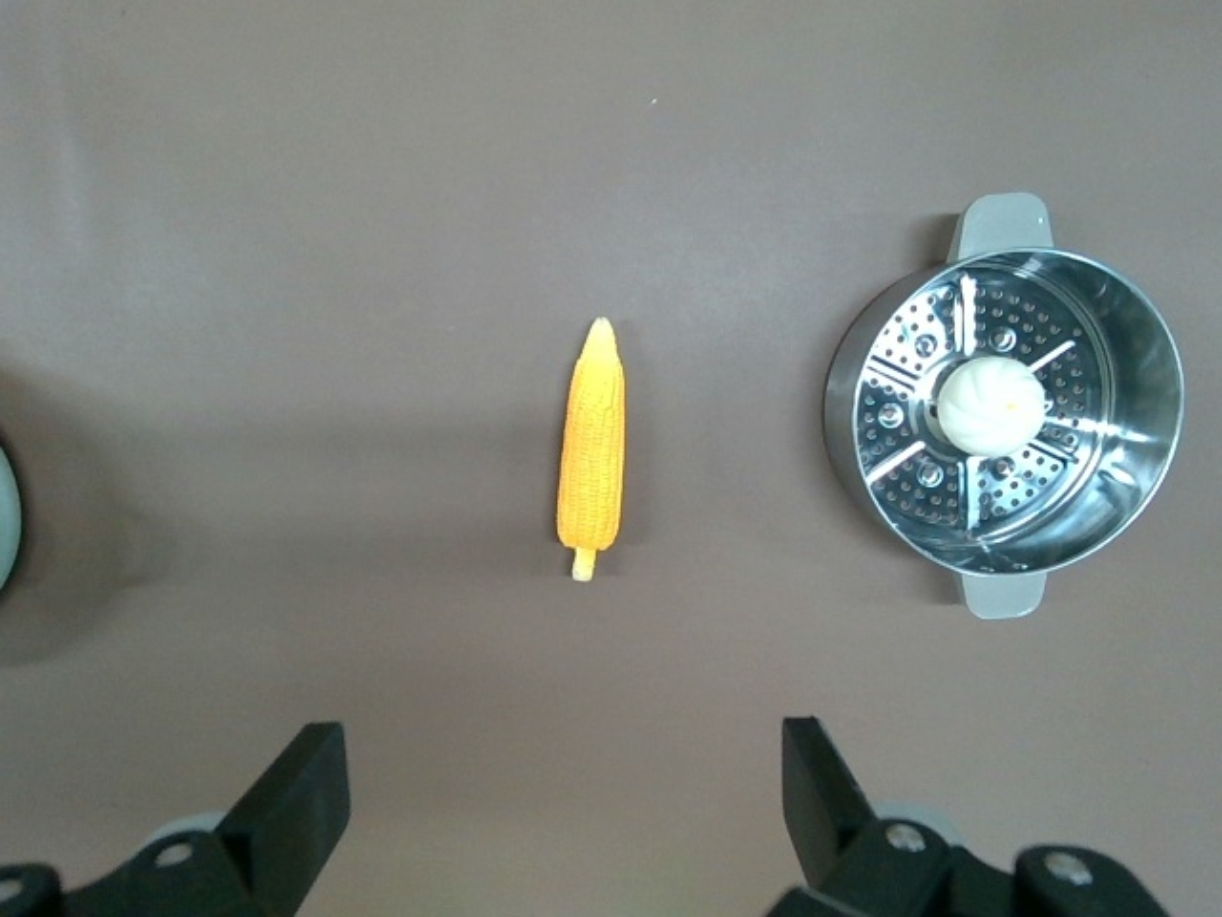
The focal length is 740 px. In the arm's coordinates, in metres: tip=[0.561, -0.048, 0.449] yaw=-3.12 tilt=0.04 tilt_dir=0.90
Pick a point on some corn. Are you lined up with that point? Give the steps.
Corn: at (592, 459)
Where the gripper would land: (611, 459)
Error right in the picture: about -0.014 m
Error up in the picture: about 0.000 m
Picture right, in the arm's axes = (cos(yaw), sin(yaw)) = (cos(-3.12), sin(-3.12)) = (-1.000, -0.022)
Picture up, in the arm's axes = (-sin(yaw), cos(yaw)) = (0.022, -1.000)
Move = error right * picture right + error up * picture up = -0.014 * (-1.000, -0.022) + 0.000 * (0.022, -1.000) = (0.014, 0.000) m
Goal = tip + move = (0.561, -0.048) + (0.014, 0.000) = (0.575, -0.048) m
Distance to move = sqrt(0.014^2 + 0.000^2) = 0.014 m
Lined up (within 0.02 m)? 0.014 < 0.02, so yes
